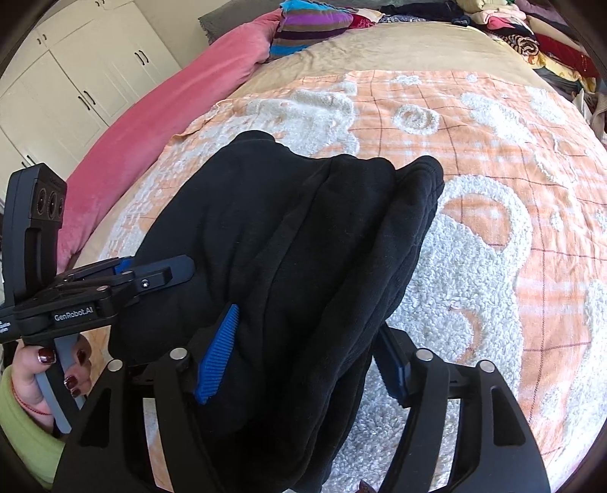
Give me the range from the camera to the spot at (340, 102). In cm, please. Somewhere near 28.4 cm.
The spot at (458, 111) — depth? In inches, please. 8.3 in.
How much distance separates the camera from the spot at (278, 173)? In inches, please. The spot at (278, 173) sits about 6.4 in away.
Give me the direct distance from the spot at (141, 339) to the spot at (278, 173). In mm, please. The distance is about 150 mm.
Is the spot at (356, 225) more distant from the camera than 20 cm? nope
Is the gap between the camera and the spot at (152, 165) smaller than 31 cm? nope
